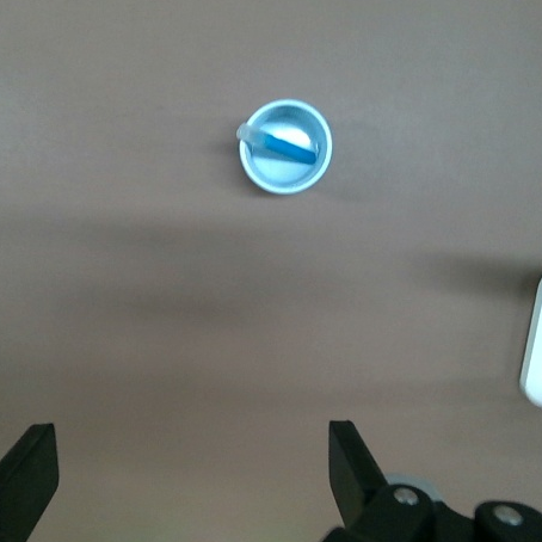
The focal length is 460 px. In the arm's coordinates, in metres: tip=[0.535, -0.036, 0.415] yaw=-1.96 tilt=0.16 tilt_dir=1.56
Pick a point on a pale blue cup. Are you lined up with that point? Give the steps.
Pale blue cup: at (283, 188)
Where the gripper would land: (261, 251)
Gap right in the image ≈ 0.027 m
Gap up in the image ≈ 0.078 m
Image right, in the arm's axes = (cos(yaw), sin(yaw)) = (cos(-1.96), sin(-1.96)) = (-0.379, -0.925)
Image up, in the arm's axes = (-sin(yaw), cos(yaw)) = (0.925, -0.379)
Move = gap right × image right + gap up × image up = 0.027 × (-0.379, -0.925) + 0.078 × (0.925, -0.379) = (0.062, -0.055) m
New position = tip + move = (0.535, -0.036) + (0.062, -0.055) = (0.597, -0.091) m
Length of the move = √(0.062² + (-0.055)²) = 0.083 m
Lined up (within 0.02 m)? 0.083 ≥ 0.02, so no
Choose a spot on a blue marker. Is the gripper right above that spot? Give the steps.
Blue marker: at (288, 149)
Where the gripper would land: (261, 251)
Gap right in the image ≈ 0.031 m
Gap up in the image ≈ 0.119 m
Image right, in the arm's axes = (cos(yaw), sin(yaw)) = (cos(-1.96), sin(-1.96)) = (-0.379, -0.925)
Image up, in the arm's axes = (-sin(yaw), cos(yaw)) = (0.925, -0.379)
Move = gap right × image right + gap up × image up = 0.031 × (-0.379, -0.925) + 0.119 × (0.925, -0.379) = (0.098, -0.074) m
New position = tip + move = (0.535, -0.036) + (0.098, -0.074) = (0.633, -0.110) m
Length of the move = √(0.098² + (-0.074)²) = 0.123 m
Lined up (within 0.02 m)? 0.123 ≥ 0.02, so no
